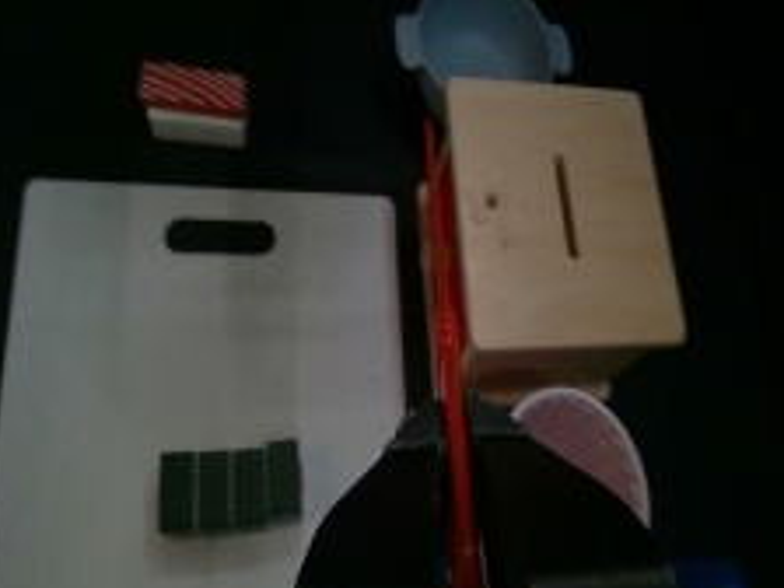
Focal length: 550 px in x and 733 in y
1. Depth to the pale wooden box, please. Use centimeters. Digits only.
37.5
2. Okay, and how long is the striped toy? Use centimeters. Digits only.
7.5
3. what's the real distance the pale wooden box seen at (568,229) to the striped toy seen at (194,85)
Use centimeters. Digits only.
28.9
4. Okay, the sushi roll versus the blue-grey bowl: which one's closer to the camera?
sushi roll
5. Length of the straight line joining the white cutting board seen at (117,404) and the blue-grey bowl seen at (484,19)? Use centimeters. Digits only.
38.2
